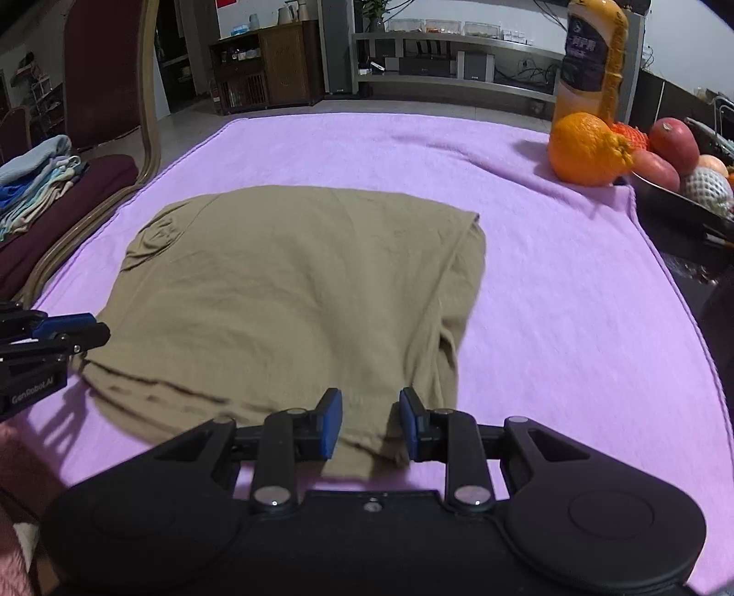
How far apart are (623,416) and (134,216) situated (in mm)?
532

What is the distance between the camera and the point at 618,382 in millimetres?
175

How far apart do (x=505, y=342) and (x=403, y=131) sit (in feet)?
1.24

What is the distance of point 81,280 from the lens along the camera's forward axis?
0.27m

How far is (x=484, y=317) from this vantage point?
21.6cm

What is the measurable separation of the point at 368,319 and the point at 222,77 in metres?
2.66

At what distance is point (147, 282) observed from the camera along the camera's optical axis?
0.695ft

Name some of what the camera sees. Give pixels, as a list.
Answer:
- fruit bowl (679, 198)

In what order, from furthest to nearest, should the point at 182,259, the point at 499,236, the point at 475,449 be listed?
the point at 499,236 → the point at 182,259 → the point at 475,449

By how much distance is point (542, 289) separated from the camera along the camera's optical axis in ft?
0.76

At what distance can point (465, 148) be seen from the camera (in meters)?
0.40

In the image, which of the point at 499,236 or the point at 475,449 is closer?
the point at 475,449

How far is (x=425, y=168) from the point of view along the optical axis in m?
0.36

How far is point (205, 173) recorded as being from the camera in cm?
40.6

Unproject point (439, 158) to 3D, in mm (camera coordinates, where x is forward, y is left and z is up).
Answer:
(383, -80, 195)

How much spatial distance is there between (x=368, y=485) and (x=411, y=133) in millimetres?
455

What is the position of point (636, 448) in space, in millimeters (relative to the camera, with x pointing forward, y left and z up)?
(144, -153, -77)

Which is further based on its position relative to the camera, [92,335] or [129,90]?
[129,90]
